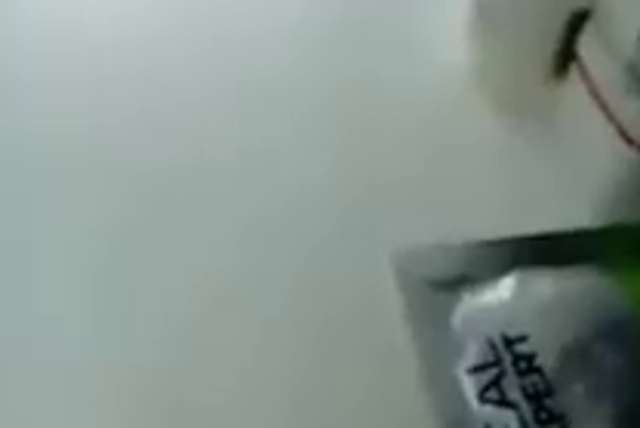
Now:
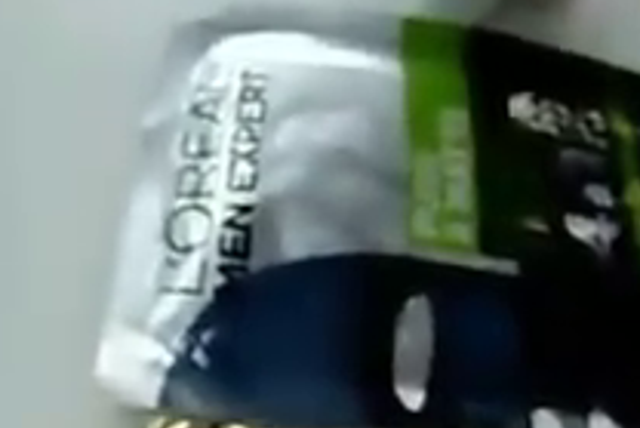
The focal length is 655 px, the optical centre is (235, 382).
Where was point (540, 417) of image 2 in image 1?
out of view
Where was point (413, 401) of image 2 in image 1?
out of view
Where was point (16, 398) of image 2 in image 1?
out of view
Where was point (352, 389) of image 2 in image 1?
out of view
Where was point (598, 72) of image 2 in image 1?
out of view
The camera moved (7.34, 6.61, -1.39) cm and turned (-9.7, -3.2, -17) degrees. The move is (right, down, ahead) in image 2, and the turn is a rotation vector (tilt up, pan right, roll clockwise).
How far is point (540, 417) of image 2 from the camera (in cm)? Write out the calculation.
Same point in image 1: out of view, so can't triangulate
Depth by eye ≈ 13.4 cm
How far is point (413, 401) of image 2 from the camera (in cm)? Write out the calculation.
Same point in image 1: out of view, so can't triangulate
Depth by eye ≈ 13.5 cm
